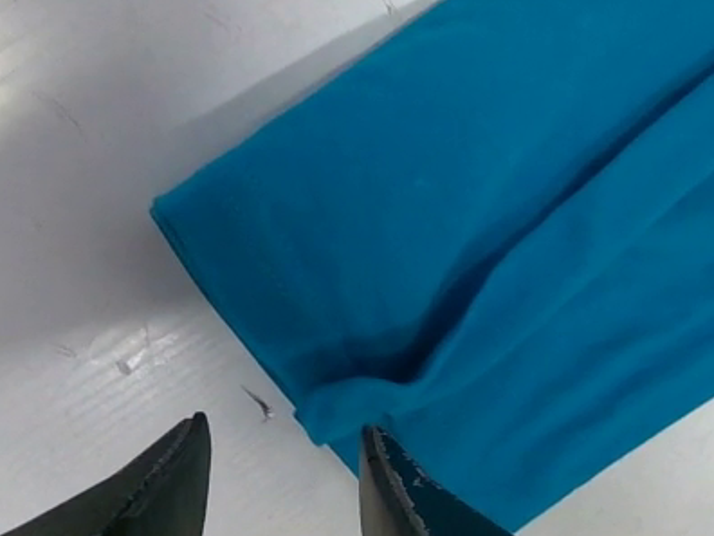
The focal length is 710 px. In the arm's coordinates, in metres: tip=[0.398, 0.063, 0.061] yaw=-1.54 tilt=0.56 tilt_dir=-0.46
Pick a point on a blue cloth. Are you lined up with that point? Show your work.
Blue cloth: at (599, 186)
Spot straight below the gripper: (239, 351)
Error right in the picture: about 0.098 m
Error up in the picture: about 0.043 m
Picture right, in the arm's axes = (cos(yaw), sin(yaw)) = (cos(-1.54), sin(-1.54)) = (0.031, -1.000)
Picture up, in the arm's axes = (-sin(yaw), cos(yaw)) = (1.000, 0.031)
Move = error right * picture right + error up * picture up = 0.098 * (0.031, -1.000) + 0.043 * (1.000, 0.031) = (0.046, -0.097) m
New position = tip + move = (0.398, 0.063) + (0.046, -0.097) = (0.444, -0.034) m
Distance to move = sqrt(0.046^2 + (-0.097)^2) = 0.107 m
Lined up (within 0.02 m)? 0.107 >= 0.02, so no
